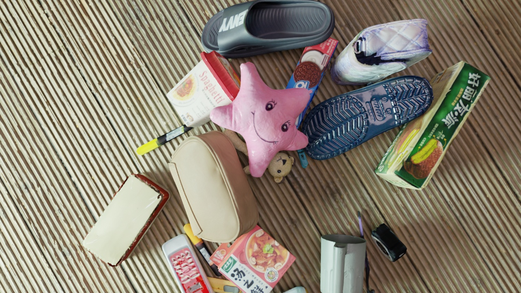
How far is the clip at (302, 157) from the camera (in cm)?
74.9
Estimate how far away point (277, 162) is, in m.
0.695
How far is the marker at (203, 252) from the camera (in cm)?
74.4
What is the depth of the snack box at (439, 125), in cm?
70.1
